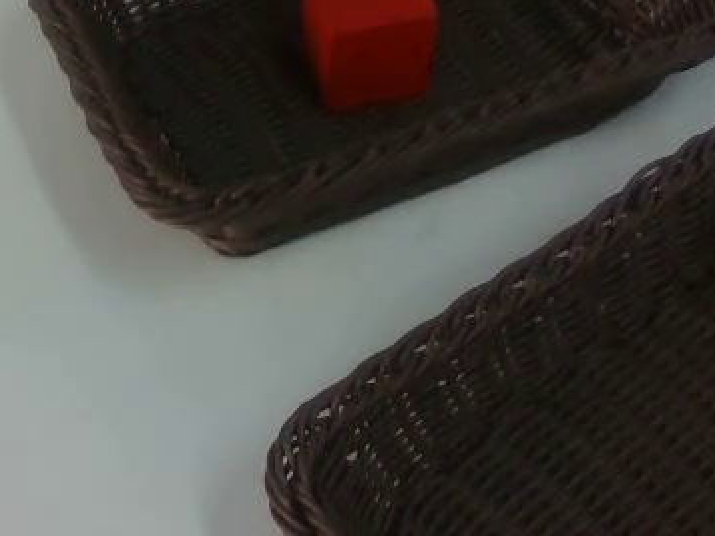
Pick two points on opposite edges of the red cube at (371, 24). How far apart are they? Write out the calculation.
Real size ≈ 5.7 cm
Edges: (308, 39), (436, 10)
Apparent size = √((436 − 308)² + (39 − 10)²) = 131 px
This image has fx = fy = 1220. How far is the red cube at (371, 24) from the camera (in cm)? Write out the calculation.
Distance = focal length × real size / apparent size = 1220 × 5.7 / 131 = 53.1 cm
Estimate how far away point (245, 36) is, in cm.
59.8
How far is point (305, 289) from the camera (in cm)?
53.3
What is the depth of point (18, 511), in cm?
48.1
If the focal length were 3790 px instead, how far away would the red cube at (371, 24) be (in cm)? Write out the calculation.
Distance = focal length × real size / apparent size = 3790 × 5.7 / 131 = 164.9 cm
